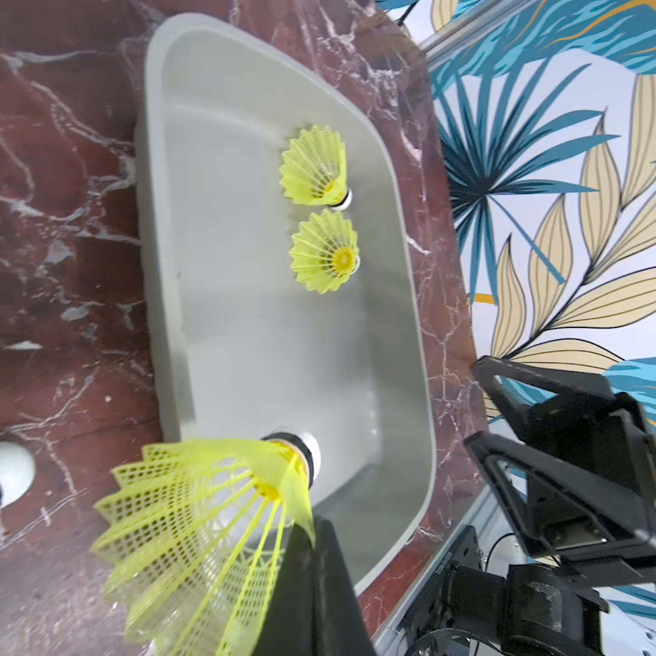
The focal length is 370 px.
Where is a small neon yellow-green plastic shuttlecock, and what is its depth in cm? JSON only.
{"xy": [324, 251], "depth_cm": 33.3}
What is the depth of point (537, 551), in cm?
20.7
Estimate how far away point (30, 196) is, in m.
0.194
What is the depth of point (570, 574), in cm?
20.6
